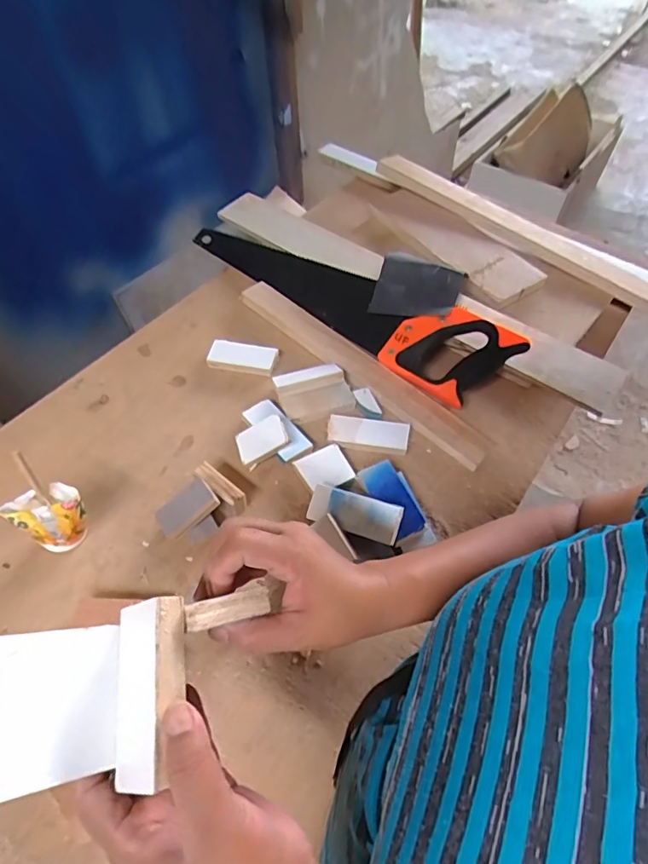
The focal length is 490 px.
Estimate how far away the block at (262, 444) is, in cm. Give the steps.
Endpoints: (238, 454), (285, 427)
Real size ≈ 6.0 cm
Size in the image = √((285 - 238)² + (454 - 427)²) = 54 px
Distance = focal length × real size / size in the image = 490 × 6.0 / 54 = 54.4 cm
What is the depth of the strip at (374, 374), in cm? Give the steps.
Endpoints: (250, 287), (483, 459)
Real size ≈ 37.5 cm
Size in the image = √((483 - 250)² + (459 - 287)²) = 290 px
Distance = focal length × real size / size in the image = 490 × 37.5 / 290 = 63.4 cm
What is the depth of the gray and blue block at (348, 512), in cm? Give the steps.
Endpoints: (310, 500), (399, 528)
Real size ≈ 9.4 cm
Size in the image = √((399 - 310)² + (528 - 500)²) = 93 px
Distance = focal length × real size / size in the image = 490 × 9.4 / 93 = 49.5 cm
